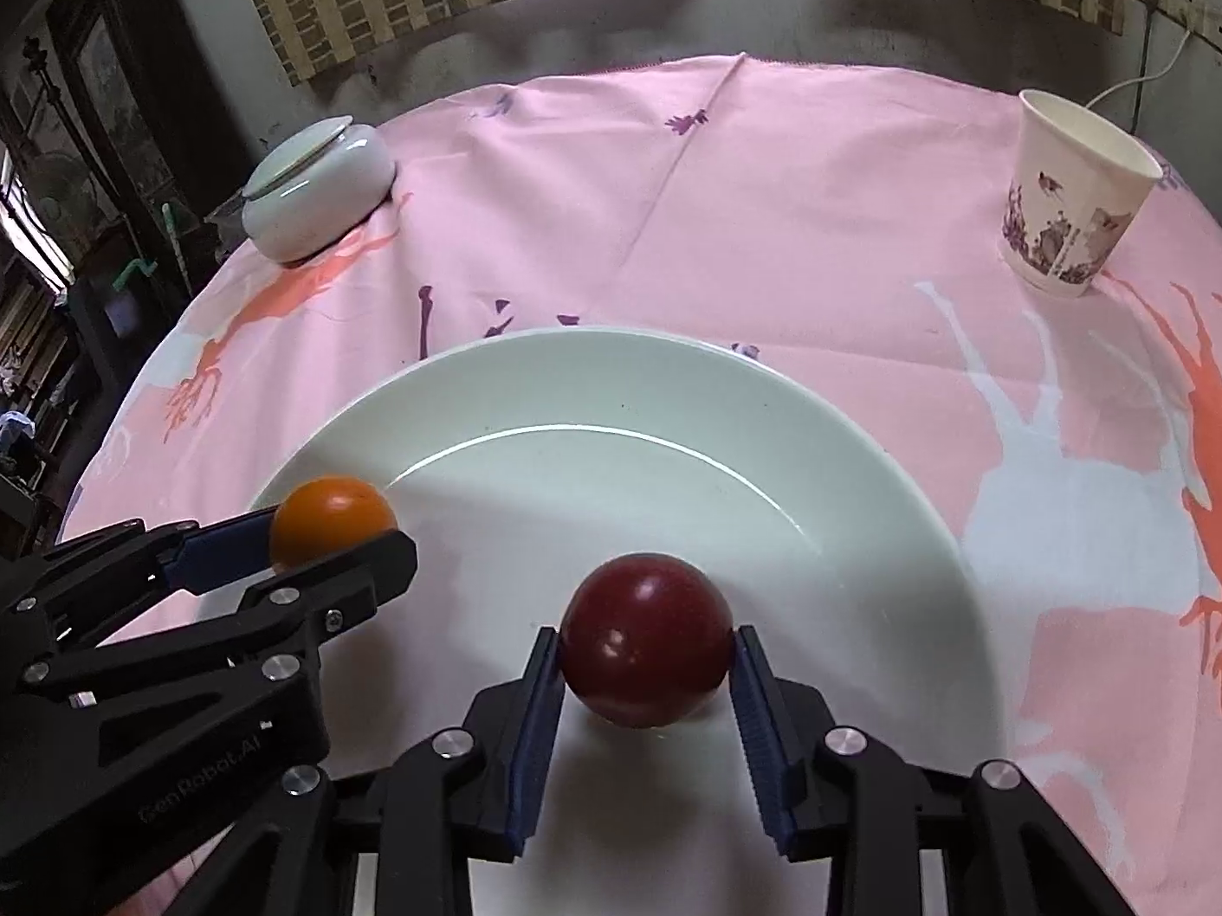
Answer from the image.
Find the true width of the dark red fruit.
0.038 m

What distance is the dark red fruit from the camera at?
0.106 m

